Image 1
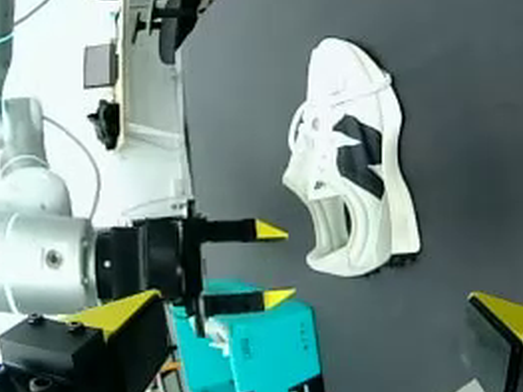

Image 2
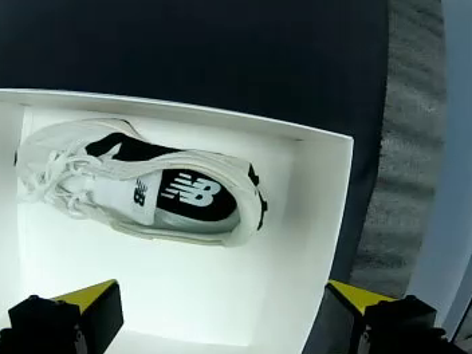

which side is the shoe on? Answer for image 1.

right

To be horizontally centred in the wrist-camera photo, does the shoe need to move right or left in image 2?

right

